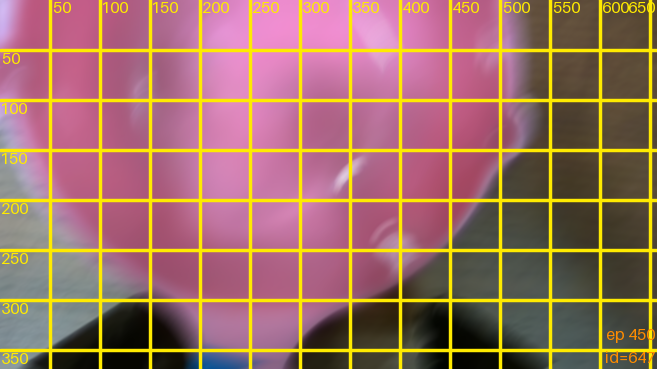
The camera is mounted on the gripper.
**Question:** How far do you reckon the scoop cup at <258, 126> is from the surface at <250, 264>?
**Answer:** Best guess: 2.9 centimetres.

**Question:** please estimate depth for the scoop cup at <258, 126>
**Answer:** Approximately 8.8 centimetres.

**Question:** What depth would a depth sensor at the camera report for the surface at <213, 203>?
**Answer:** 8.6 centimetres or so.

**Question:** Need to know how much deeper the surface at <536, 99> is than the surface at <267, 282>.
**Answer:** It's 3.2 centimetres farther away.

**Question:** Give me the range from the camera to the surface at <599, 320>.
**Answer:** About 11.4 centimetres.

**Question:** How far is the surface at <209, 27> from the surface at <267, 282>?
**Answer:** Best guess: 5.2 centimetres.

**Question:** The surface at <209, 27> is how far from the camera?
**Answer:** It's roughly 8.2 centimetres from the lens.

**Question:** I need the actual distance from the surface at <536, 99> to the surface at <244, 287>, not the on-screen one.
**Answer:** Just about 8.4 centimetres.

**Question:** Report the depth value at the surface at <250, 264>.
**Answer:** The camera is 7.8 centimetres from the surface at <250, 264>.

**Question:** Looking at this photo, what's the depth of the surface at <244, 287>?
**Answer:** Depth: 7.3 centimetres.

